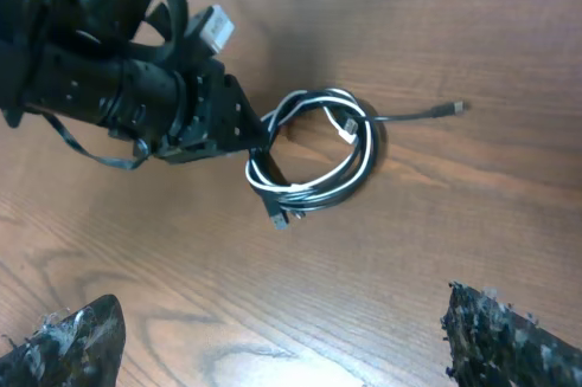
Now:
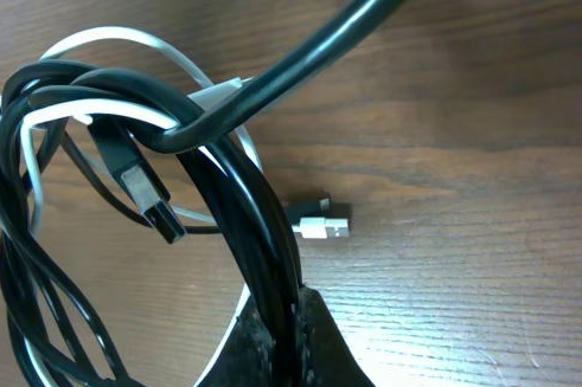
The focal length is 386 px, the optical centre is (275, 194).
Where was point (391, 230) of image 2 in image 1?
[407, 198]
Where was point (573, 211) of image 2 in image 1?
[511, 212]
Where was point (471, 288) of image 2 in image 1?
[441, 241]
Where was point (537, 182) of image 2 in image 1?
[497, 192]
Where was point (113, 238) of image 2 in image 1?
[227, 160]
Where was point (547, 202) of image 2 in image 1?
[499, 204]
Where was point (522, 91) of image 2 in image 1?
[505, 142]
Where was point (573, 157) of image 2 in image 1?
[520, 184]
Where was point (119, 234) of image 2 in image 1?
[232, 159]
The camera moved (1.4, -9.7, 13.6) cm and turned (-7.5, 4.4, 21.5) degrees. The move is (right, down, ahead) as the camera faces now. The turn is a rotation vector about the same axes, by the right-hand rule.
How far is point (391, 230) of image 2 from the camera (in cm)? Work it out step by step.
Match in image 1: (407, 198)
Lens distortion: small
Corrected for the turn = (407, 198) rotated by (7.5, -4.4, -21.5) degrees = (360, 106)
Shift in y = 106 - 230 = -124 px
Pixels from centre = 106 - 194 = -88 px
Depth = (focal length × move down - pixels from centre × move ahead) / shift = (386 × (-9.7) - (-88) × 13.6) / (-124) = (-3744.2 - (-1196.8)) / (-124) = -2547.4 / (-124) = 20.5 cm
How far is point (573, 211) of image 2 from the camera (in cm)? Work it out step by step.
Match in image 1: (511, 212)
Lens distortion: small
Corrected for the turn = (511, 212) rotated by (7.5, -4.4, -21.5) degrees = (457, 83)
Shift in y = 83 - 211 = -128 px
Pixels from centre = 83 - 194 = -111 px
Depth = (focal length × move down - pixels from centre × move ahead) / shift = (386 × (-9.7) - (-111) × 13.6) / (-128) = (-3744.2 - (-1509.6)) / (-128) = -2234.6 / (-128) = 17.5 cm
